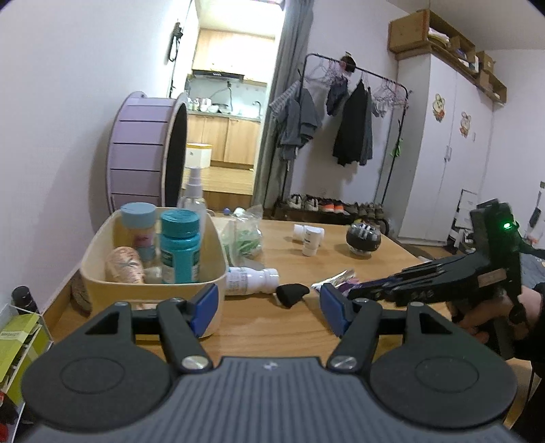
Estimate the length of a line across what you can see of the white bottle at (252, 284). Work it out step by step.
True size ≈ 3.1 cm
Opposite edges: (252, 268), (252, 294)
Apparent size = 294 - 268 = 26 px
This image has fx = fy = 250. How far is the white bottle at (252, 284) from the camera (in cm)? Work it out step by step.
Depth = focal length · true size / apparent size = 250 · 3.1 / 26 = 29.8 cm
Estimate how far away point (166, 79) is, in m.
2.021
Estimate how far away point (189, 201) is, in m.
0.303
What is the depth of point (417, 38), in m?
1.495
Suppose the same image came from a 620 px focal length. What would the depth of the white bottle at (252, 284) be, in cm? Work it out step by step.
Depth = focal length · true size / apparent size = 620 · 3.1 / 26 = 73.9 cm
